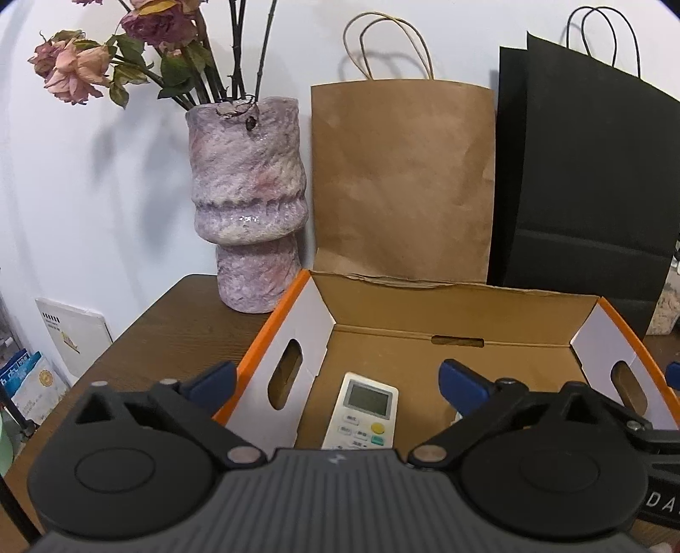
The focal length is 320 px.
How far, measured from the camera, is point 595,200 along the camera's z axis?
24.0 centimetres

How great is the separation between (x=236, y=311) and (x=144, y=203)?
28.3 cm

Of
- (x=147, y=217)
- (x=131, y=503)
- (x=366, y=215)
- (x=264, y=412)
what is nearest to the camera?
(x=131, y=503)

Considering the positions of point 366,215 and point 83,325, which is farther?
point 83,325

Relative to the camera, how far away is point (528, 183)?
0.252 m

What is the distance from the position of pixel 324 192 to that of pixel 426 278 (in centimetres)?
15.2

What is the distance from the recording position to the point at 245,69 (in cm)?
34.1

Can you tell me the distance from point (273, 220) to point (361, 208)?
0.099 m

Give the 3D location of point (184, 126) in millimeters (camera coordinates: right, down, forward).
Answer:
(-229, -234, 392)

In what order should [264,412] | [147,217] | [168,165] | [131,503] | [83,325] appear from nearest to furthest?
[131,503], [264,412], [168,165], [147,217], [83,325]

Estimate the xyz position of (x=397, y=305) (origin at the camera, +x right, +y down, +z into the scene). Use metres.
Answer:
(0.060, 0.021, 0.319)

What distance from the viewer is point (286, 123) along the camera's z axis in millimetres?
290

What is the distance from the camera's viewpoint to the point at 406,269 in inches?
13.83

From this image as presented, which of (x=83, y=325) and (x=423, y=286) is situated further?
(x=83, y=325)

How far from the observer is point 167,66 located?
0.791ft

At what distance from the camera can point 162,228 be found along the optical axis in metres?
0.480

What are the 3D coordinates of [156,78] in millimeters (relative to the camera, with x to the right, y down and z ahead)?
(-192, -217, 242)

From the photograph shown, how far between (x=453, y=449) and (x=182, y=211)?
50.7cm

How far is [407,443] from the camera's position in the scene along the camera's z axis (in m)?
0.218

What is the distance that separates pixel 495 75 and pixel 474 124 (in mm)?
102

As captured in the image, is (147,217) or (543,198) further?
(147,217)

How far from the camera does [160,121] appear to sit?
0.391m

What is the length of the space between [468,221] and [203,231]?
0.287 metres
